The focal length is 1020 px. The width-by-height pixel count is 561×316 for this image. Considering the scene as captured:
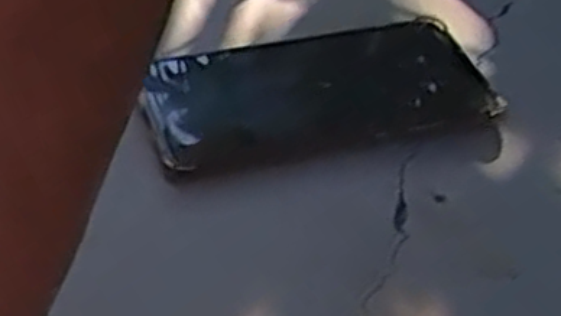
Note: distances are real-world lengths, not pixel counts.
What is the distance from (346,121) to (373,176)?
0.111 feet

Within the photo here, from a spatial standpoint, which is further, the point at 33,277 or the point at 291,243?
the point at 291,243

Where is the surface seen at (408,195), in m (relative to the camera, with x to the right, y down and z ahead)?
(0.055, 0.016, 0.447)

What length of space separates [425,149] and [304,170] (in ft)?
0.179

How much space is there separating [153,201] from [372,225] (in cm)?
9.1

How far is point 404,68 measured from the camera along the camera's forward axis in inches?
19.20

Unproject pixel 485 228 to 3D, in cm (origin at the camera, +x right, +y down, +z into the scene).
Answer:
(8.3, 2.9, 42.3)

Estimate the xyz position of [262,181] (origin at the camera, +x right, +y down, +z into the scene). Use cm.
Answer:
(-0.8, 1.0, 43.8)

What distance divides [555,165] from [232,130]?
14.4 cm

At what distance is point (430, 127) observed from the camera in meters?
0.467

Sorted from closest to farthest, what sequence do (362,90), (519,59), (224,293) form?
(224,293), (362,90), (519,59)

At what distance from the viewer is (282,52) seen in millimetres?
487

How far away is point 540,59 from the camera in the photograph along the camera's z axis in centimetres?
59.7

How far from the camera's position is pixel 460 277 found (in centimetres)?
42.0

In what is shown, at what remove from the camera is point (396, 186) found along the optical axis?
0.446 metres

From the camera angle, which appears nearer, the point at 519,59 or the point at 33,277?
the point at 33,277

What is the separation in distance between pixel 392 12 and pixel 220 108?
0.370 ft

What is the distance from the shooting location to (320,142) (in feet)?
1.520

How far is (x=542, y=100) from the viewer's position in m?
0.641

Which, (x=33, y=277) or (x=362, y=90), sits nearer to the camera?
(x=33, y=277)

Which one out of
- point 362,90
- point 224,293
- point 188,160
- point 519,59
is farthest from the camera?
point 519,59

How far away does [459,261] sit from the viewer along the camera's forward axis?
16.54 inches

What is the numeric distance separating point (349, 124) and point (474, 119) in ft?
0.185
